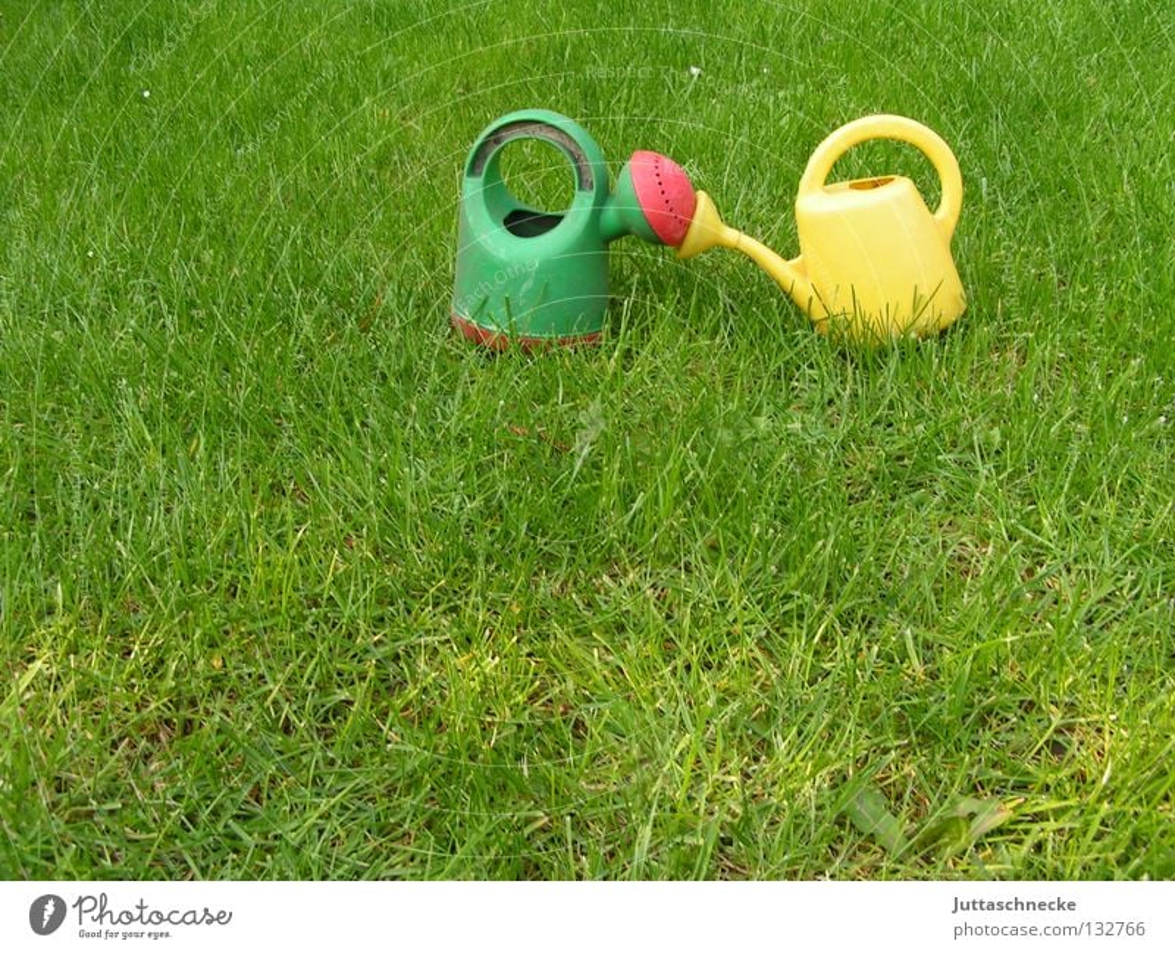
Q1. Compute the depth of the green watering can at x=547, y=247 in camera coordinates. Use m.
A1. 1.655 meters

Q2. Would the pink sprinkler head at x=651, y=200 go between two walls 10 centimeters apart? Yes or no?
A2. Yes

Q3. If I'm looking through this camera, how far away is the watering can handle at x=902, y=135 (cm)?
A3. 167.1 centimeters

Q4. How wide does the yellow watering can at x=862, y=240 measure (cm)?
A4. 25.1 centimeters

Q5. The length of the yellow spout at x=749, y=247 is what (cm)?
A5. 14.1 centimeters

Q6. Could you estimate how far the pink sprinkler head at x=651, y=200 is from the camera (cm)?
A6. 162.4 centimeters

